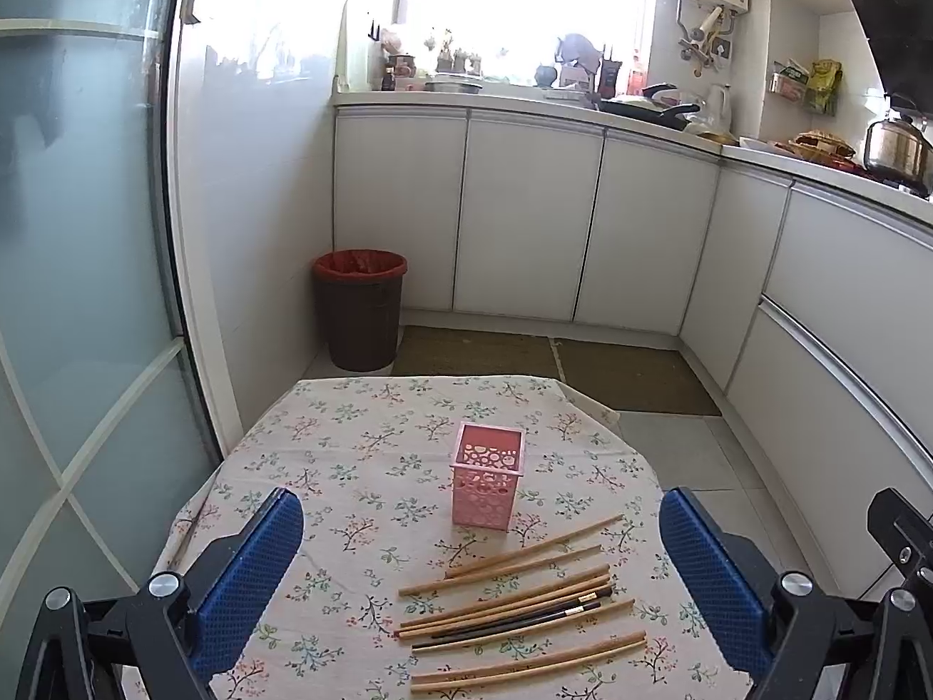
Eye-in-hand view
Can I get the width of the pink perforated holder at pixel (487, 484)? Report lengths in centimetres. approximately 6.9 cm
How long is the pink perforated holder at pixel (487, 484) physically? Report lengths in centimetres. approximately 11.9 cm
The pink perforated holder at pixel (487, 484) and the chopsticks at pixel (520, 601): distance? Report lengths in centimetres. approximately 13.1 cm
